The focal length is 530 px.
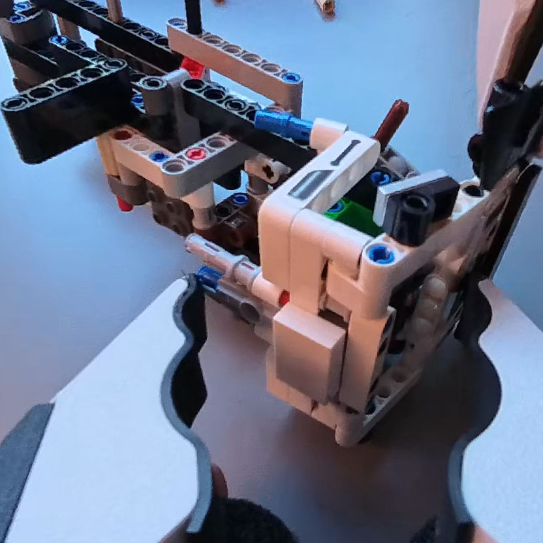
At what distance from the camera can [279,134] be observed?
0.468ft

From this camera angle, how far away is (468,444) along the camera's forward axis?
0.079m

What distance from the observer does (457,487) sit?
0.229 ft

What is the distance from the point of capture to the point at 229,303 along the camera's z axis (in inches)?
5.88

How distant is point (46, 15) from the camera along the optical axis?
0.223 m

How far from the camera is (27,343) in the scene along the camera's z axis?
20.4 centimetres
